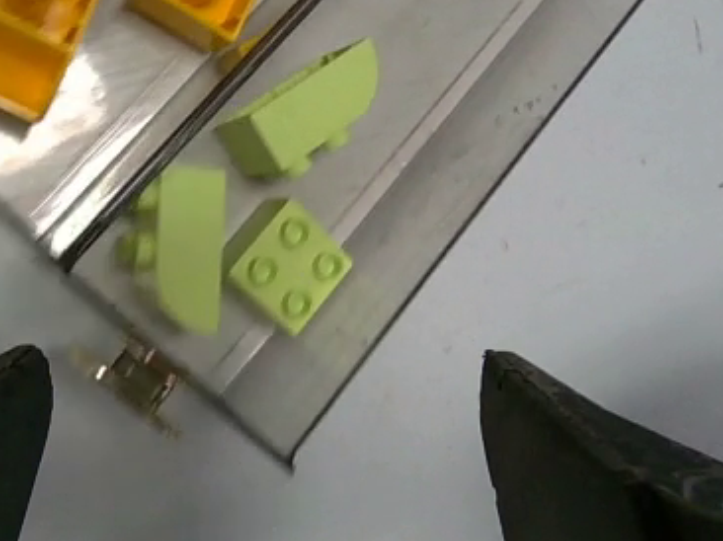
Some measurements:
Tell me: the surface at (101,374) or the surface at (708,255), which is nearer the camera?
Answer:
surface at (101,374)
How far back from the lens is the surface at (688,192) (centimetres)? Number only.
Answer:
36
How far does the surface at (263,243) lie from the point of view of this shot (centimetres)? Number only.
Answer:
24
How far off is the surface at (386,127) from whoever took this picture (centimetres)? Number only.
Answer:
28
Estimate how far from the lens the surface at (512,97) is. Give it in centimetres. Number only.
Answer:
27
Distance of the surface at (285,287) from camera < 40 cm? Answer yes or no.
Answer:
yes
